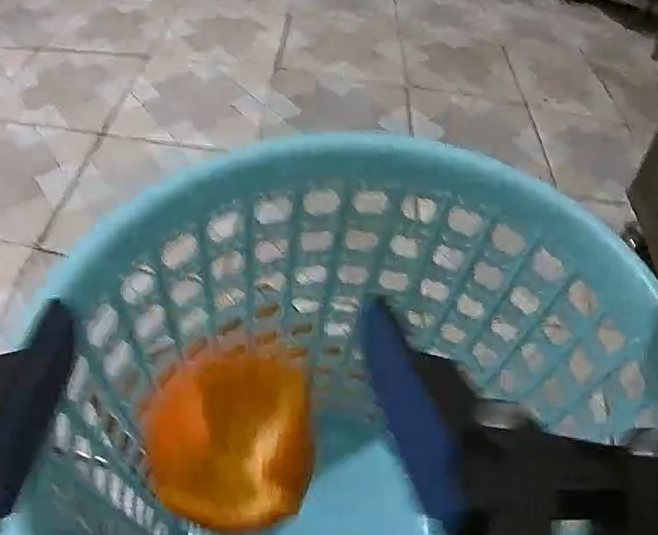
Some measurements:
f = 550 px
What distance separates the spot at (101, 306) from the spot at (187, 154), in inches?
32.6 inches
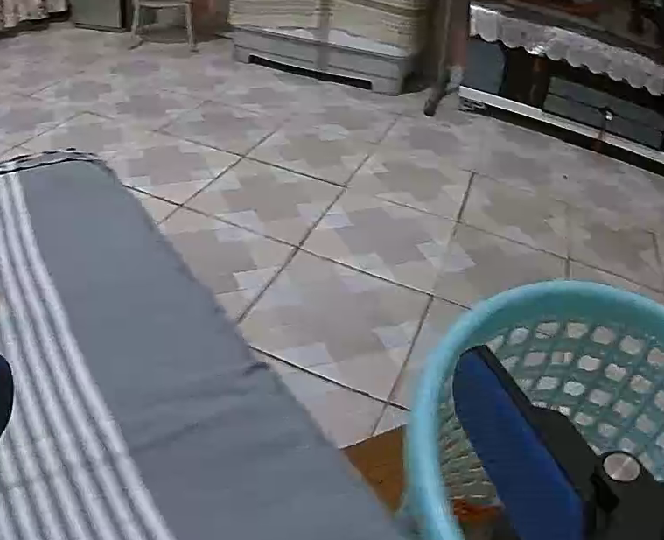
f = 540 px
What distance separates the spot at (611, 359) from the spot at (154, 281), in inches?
11.9 inches
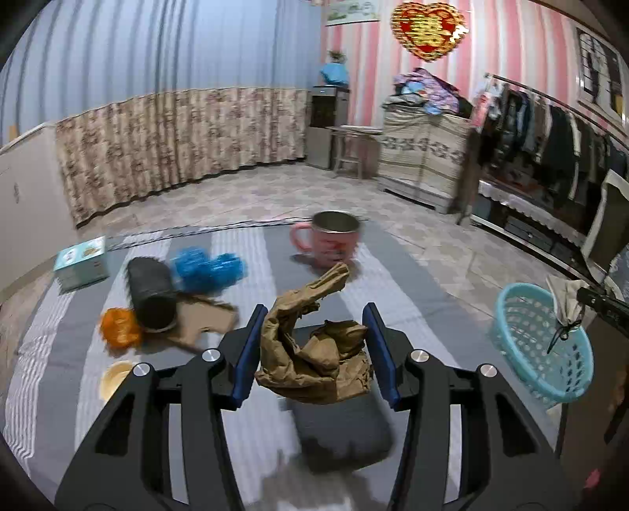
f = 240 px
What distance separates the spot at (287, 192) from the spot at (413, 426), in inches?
82.2 inches
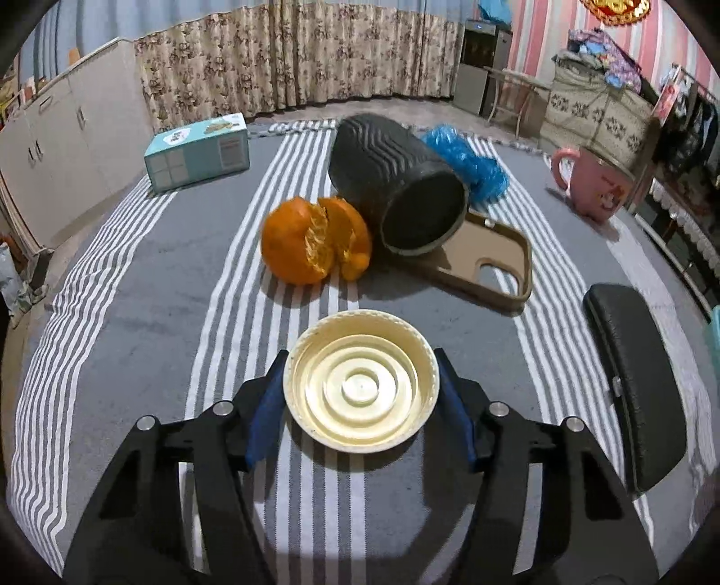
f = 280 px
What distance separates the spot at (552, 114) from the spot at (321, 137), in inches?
84.6 inches
